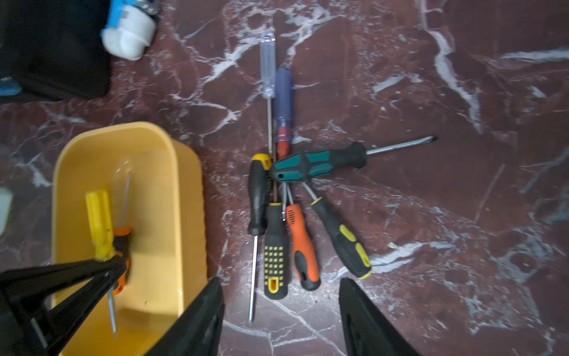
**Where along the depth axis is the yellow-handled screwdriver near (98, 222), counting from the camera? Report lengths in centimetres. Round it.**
20 centimetres.

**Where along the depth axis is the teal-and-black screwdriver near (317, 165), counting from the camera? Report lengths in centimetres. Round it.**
20 centimetres.

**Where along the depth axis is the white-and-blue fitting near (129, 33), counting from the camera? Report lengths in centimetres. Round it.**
27 centimetres.

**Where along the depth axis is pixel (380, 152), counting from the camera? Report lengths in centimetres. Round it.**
22 centimetres.

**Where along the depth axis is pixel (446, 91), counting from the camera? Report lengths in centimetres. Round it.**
21 centimetres.

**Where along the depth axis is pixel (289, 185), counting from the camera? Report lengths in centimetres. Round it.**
24 centimetres.

